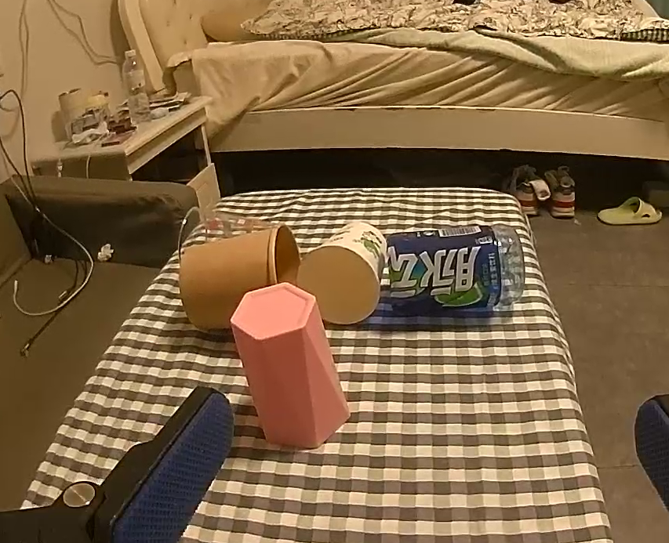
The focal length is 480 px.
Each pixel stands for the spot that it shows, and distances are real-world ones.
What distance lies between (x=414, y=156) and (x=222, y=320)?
1508mm

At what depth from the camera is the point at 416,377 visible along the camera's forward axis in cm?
35.3

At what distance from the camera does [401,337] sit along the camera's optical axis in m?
0.391

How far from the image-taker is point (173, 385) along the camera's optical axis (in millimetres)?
371

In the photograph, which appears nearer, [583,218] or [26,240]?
[26,240]

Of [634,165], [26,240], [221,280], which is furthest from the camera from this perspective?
[634,165]

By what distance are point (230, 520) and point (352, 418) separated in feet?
0.368

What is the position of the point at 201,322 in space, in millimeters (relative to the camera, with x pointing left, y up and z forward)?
(112, -42, 396)

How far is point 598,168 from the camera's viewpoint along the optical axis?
63.58 inches

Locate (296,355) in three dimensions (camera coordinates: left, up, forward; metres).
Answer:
(0.023, -0.048, 0.277)

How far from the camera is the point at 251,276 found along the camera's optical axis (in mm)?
368

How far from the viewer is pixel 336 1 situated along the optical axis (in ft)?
5.151

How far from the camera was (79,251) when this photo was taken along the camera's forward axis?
99.3 cm

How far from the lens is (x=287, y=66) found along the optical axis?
147.7 cm

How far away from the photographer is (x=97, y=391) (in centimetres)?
37.0

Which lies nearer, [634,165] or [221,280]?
[221,280]

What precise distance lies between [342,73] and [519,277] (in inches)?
49.28

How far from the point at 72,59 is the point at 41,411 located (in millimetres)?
1148

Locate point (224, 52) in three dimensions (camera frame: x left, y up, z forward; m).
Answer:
(0.410, 0.744, 1.530)

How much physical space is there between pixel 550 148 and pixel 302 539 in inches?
56.06

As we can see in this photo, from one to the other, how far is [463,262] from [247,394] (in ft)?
0.648

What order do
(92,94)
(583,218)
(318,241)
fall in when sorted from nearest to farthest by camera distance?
(318,241) → (92,94) → (583,218)

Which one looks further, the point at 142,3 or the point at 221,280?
the point at 142,3
